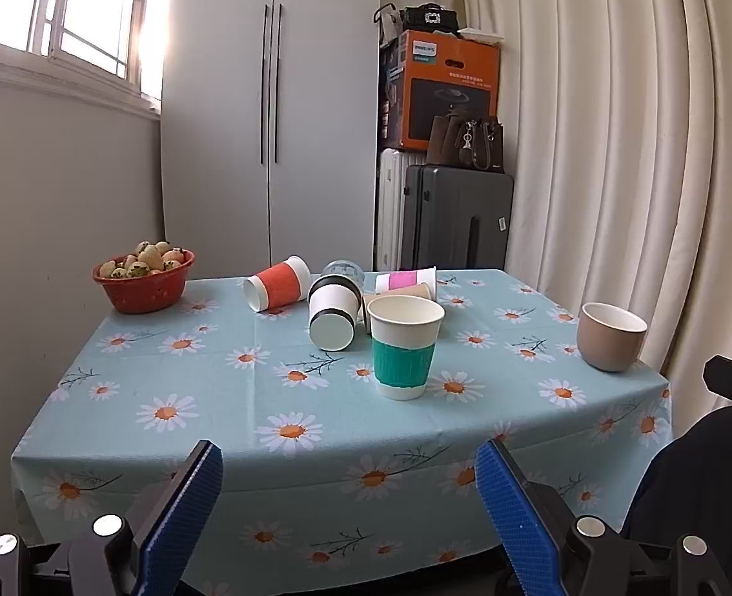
**Distance from camera: which is greater, the spot at (x=498, y=47) or the beige mug at pixel (x=610, y=337)?**
spot at (x=498, y=47)

**depth of the green-sleeved cup at pixel (x=403, y=347)
In centimeters, please. Leave out the unit.**
37.1

**Verify: the spot at (x=35, y=451) has smaller depth from the camera than the spot at (x=188, y=154). Answer yes or no.**
Yes

